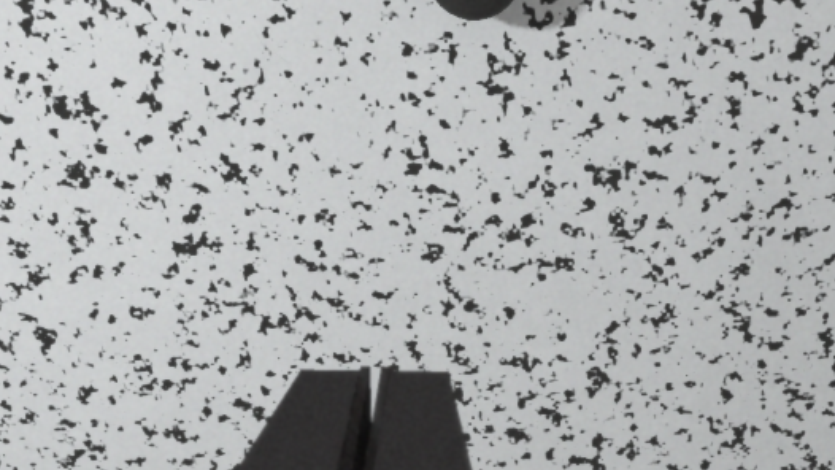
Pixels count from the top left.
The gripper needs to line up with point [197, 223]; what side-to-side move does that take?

12.5 centimeters left

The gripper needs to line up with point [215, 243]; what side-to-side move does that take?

11.8 centimeters left

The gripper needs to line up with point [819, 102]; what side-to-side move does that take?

16.5 centimeters right

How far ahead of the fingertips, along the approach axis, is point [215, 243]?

around 34.3 centimeters

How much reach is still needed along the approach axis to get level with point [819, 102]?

around 33.5 centimeters

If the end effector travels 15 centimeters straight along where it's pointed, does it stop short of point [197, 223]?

yes

